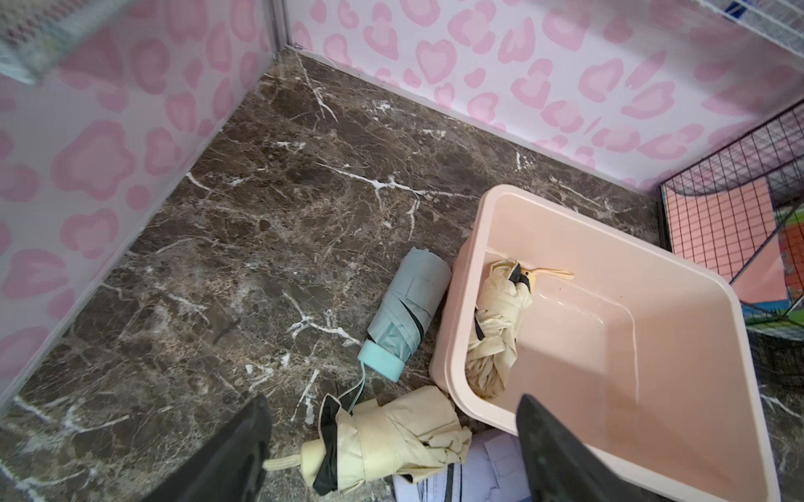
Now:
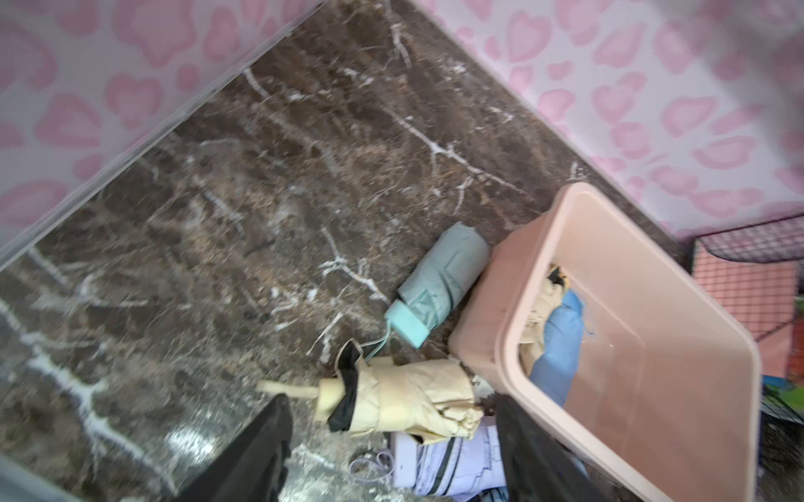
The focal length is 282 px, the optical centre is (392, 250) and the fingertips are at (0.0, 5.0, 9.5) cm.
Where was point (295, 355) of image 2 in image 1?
[280, 425]
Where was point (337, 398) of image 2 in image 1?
[319, 459]
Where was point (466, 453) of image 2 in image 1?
[468, 477]
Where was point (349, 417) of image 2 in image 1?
[333, 476]
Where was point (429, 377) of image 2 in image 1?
[409, 410]
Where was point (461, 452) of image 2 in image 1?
[463, 477]
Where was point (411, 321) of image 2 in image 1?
[384, 357]
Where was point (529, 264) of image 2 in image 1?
[464, 279]
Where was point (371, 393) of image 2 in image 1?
[351, 444]
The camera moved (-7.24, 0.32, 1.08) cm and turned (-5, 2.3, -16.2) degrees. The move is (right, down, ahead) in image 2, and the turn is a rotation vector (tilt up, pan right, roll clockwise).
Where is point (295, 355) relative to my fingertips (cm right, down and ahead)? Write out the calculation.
Same point in image 1: (280, 425)
Lens distortion: small
Without the rotation = (280, 425) rotated by (5, -2.3, 16.2) degrees = (232, 358)
Parallax in x = 232 − 295 = -63 px
Pixels from centre = 232 − 392 = -160 px
Depth = (focal length × move right − pixels from centre × move ahead) / parallax = (282 × (-7.24) − (-160) × 1.08) / (-63) = (-2041.68 − (-172.8)) / (-63) = -1868.88 / (-63) = 29.7 cm
Right of the camera ≈ -10.2 cm
Down from the camera ≈ 10.4 cm
From the fingertips = (right, down, depth) − fingertips = (-10.2, 10.4, 29.7) − (0.0, 5.0, 9.5) = (-10.2, 5.4, 20.2) cm
Between the fingers? no
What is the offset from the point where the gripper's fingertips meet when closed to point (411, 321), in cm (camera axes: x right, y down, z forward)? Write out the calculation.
Same point in image 1: (384, 357)
Lens distortion: small
Without the rotation = (384, 357) rotated by (5, -2.3, 16.2) degrees = (348, 323)
Parallax in x = 348 − 411 = -63 px
Pixels from centre = 348 − 392 = -44 px
Depth = (focal length × move right − pixels from centre × move ahead) / parallax = (282 × (-7.24) − (-44) × 1.08) / (-63) = (-2041.68 − (-47.52)) / (-63) = -1994.16 / (-63) = 31.7 cm
Right of the camera ≈ 2.1 cm
Down from the camera ≈ 7.5 cm
From the fingertips = (right, down, depth) − fingertips = (2.1, 7.5, 31.7) − (0.0, 5.0, 9.5) = (2.1, 2.5, 22.2) cm
Between the fingers? no
